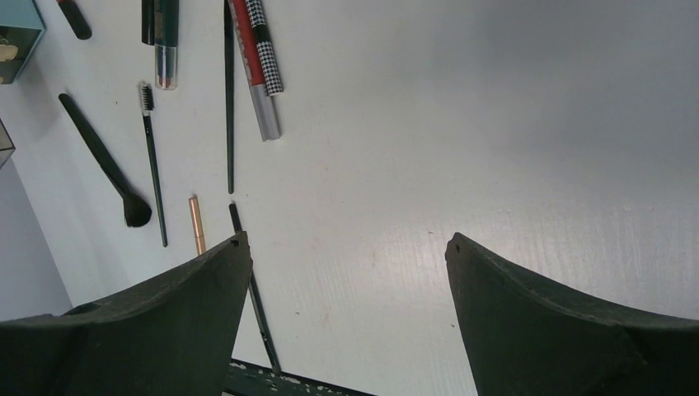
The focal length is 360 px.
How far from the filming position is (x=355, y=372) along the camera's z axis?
0.293m

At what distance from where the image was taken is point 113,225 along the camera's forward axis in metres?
0.463

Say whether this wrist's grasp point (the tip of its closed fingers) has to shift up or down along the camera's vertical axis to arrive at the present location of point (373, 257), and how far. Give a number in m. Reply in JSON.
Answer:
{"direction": "down", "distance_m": 0.025}

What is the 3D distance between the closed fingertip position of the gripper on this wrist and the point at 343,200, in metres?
0.102

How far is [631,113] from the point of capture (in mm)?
153

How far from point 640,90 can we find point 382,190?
0.137 metres

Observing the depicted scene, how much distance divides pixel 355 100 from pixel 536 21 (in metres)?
0.104

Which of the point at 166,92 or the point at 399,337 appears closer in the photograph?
the point at 399,337

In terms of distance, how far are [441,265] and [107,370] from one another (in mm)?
190

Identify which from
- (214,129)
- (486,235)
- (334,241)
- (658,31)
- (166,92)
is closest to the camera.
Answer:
(658,31)

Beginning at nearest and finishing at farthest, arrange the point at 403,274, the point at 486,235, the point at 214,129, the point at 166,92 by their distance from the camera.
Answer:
1. the point at 486,235
2. the point at 403,274
3. the point at 214,129
4. the point at 166,92

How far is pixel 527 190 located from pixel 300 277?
0.619ft

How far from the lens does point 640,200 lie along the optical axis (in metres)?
0.160

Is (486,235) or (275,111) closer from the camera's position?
(486,235)

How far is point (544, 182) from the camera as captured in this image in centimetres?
17.9

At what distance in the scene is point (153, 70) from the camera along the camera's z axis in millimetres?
325

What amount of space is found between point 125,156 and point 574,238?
1.415 ft

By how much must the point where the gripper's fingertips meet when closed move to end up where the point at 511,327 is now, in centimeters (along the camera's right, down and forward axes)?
(4.2, 1.6, -5.9)

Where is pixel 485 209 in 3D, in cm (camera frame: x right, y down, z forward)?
(7.4, 0.6, 19.8)

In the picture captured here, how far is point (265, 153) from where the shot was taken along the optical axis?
0.911 ft

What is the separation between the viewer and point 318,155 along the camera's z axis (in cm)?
25.0

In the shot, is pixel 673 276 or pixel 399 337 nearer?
pixel 673 276

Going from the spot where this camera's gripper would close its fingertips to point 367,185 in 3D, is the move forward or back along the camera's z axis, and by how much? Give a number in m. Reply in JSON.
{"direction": "forward", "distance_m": 0.086}

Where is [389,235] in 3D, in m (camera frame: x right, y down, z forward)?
(0.025, 0.025, 0.238)

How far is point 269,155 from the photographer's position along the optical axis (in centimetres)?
27.6

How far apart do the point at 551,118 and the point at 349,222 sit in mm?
140

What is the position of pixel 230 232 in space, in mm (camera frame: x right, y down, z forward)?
(-114, 32, 330)
